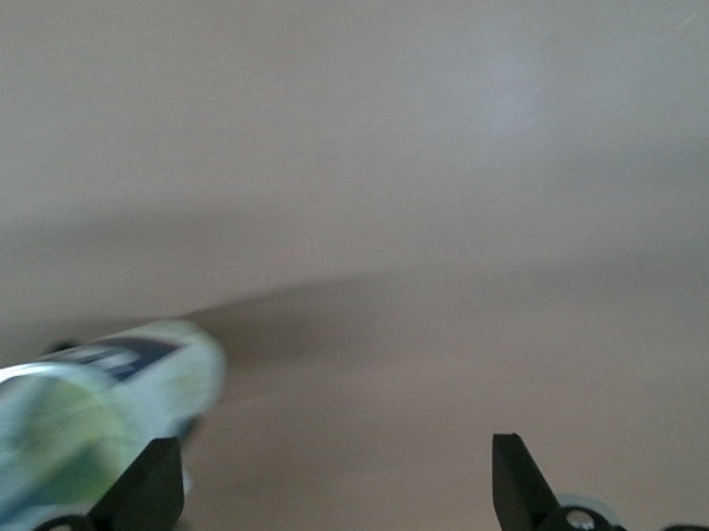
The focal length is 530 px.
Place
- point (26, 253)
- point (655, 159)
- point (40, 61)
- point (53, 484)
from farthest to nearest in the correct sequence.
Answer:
point (655, 159) → point (26, 253) → point (40, 61) → point (53, 484)

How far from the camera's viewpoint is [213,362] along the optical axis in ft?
1.331

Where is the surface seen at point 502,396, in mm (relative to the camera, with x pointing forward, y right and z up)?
(436, 123, -109)

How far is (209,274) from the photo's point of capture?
39.5cm

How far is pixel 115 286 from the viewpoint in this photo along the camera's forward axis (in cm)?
39.0

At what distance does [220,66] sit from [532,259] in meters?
0.275

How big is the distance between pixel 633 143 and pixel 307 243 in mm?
267

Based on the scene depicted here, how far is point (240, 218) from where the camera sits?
38.9 cm

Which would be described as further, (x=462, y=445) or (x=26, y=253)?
(x=462, y=445)

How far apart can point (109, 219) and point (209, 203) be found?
2.79 inches

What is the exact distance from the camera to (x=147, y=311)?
39.7 cm

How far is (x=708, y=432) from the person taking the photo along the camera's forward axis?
46.3cm

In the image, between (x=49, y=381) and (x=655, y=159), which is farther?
(x=655, y=159)

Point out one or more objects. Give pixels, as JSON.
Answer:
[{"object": "can", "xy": [56, 421]}]

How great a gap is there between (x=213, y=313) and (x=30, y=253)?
0.438 ft

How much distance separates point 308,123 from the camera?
1.246ft

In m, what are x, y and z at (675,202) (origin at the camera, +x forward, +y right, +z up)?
(0.417, 0.262, 0.052)

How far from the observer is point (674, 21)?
1.275 ft
